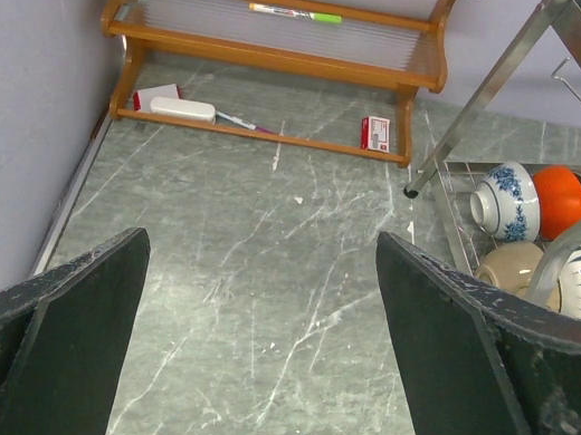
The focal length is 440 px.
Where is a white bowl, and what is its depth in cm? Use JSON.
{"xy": [505, 201], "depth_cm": 56.7}
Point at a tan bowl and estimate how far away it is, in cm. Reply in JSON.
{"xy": [507, 268], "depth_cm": 52.2}
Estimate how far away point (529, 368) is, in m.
0.06
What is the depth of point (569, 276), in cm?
51.4
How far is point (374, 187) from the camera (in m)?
0.71
